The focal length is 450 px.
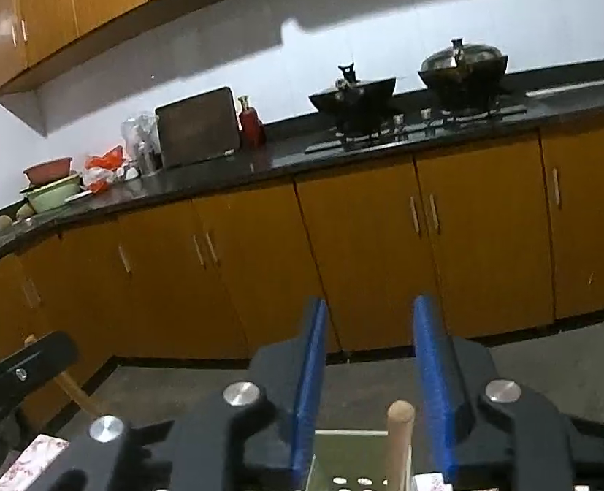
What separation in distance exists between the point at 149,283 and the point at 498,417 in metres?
1.81

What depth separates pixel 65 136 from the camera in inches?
92.20

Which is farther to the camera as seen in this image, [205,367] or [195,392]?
[205,367]

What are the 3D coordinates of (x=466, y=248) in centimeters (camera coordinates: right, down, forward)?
(51.1, 1.3, 134.0)

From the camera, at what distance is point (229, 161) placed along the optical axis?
179.1 centimetres

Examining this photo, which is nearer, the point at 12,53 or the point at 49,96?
the point at 12,53

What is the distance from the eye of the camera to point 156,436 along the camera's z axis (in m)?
0.08

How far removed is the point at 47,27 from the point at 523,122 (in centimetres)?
207.3

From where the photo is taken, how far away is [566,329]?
1375 mm

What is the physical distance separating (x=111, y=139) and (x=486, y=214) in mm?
1929

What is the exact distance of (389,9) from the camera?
1634 mm

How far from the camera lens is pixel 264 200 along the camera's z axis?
1.46 metres

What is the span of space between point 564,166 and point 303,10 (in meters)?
1.25

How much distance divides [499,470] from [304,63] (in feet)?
6.35

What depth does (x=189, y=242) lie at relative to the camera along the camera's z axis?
161.6 cm

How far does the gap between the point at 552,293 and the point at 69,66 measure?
254.3cm

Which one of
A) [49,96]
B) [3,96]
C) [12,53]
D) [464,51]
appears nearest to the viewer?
[464,51]

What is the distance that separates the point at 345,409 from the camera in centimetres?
141.6

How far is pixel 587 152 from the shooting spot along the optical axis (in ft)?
3.66

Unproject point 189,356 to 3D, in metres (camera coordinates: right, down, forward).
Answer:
(-0.492, 0.478, 1.860)

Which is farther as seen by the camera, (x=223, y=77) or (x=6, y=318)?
(x=223, y=77)

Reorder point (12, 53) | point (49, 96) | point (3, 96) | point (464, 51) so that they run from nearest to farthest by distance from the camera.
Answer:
point (464, 51), point (12, 53), point (3, 96), point (49, 96)

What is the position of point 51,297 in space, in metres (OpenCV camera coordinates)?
(-1.101, 0.246, 1.739)
